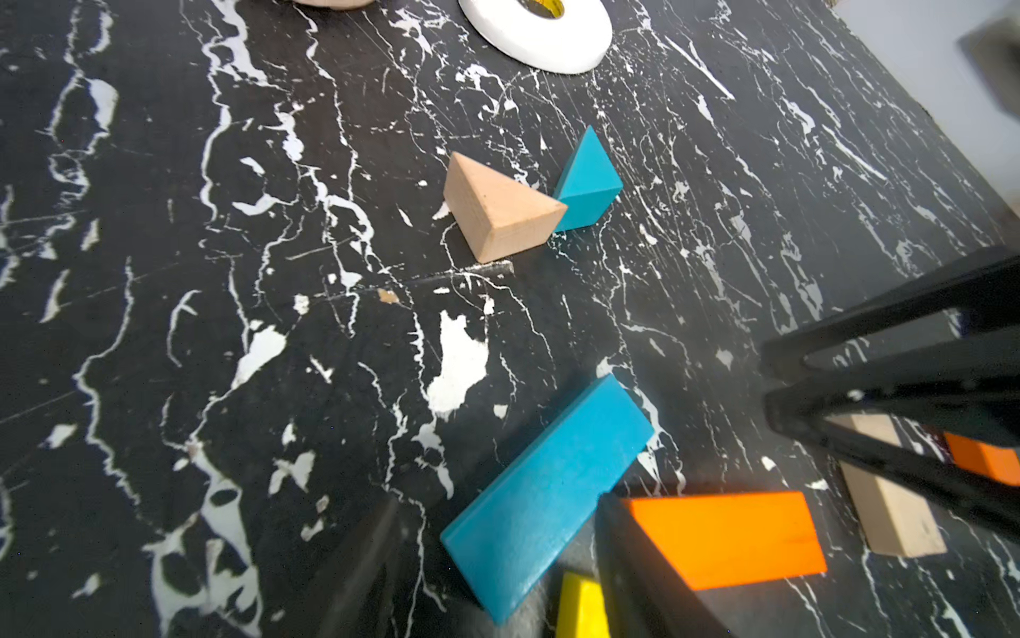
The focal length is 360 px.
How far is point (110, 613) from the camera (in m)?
0.098
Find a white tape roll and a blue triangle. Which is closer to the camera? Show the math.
White tape roll: pixel (561, 45), depth ≈ 24.7 cm
Blue triangle: pixel (589, 184), depth ≈ 17.2 cm
Depths: 17.2 < 24.7
Answer: blue triangle
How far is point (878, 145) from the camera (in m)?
0.353
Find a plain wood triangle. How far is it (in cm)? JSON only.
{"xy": [511, 202], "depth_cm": 15.5}
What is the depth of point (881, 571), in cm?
17.1
